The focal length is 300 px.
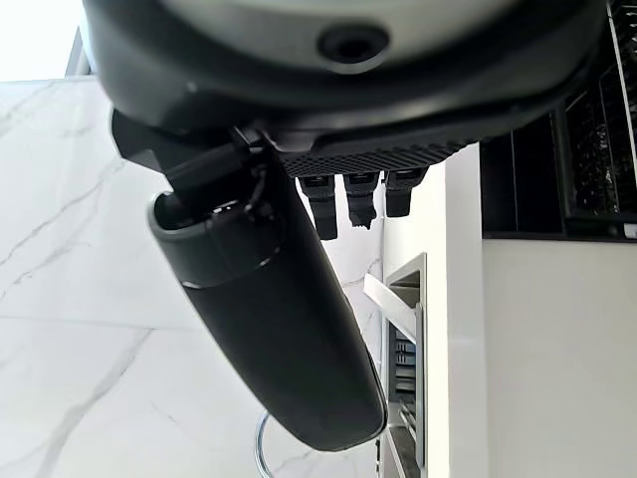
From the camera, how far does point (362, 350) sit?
74 millimetres

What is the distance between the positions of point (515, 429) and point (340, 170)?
1.190 ft

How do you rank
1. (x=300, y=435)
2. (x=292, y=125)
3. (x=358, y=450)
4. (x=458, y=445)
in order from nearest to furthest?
(x=292, y=125) < (x=300, y=435) < (x=458, y=445) < (x=358, y=450)

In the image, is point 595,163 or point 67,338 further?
point 67,338

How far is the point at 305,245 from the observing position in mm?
61

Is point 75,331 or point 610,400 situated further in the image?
point 75,331

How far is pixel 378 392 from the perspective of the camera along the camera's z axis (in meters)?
0.08

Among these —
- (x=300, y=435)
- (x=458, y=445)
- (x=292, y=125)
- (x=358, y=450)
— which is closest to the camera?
(x=292, y=125)

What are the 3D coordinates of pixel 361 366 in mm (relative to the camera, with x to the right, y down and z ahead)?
(10, 29, 72)

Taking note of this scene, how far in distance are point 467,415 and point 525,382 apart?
82 mm

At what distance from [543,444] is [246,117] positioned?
16.57 inches

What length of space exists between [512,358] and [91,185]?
1.05m

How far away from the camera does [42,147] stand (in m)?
0.86

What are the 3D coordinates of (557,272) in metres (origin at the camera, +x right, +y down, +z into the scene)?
(0.269, 0.026, 0.337)

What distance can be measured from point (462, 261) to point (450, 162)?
113mm

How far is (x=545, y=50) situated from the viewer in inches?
1.66

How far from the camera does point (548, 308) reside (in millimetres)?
331

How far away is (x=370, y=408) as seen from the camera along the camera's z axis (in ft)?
0.25

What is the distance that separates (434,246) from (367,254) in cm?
47.1

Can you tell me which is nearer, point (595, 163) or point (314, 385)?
point (314, 385)

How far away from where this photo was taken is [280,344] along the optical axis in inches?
2.47

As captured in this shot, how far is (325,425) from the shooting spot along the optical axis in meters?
0.07

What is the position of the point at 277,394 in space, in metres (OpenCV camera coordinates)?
(-0.010, 0.033, 0.068)
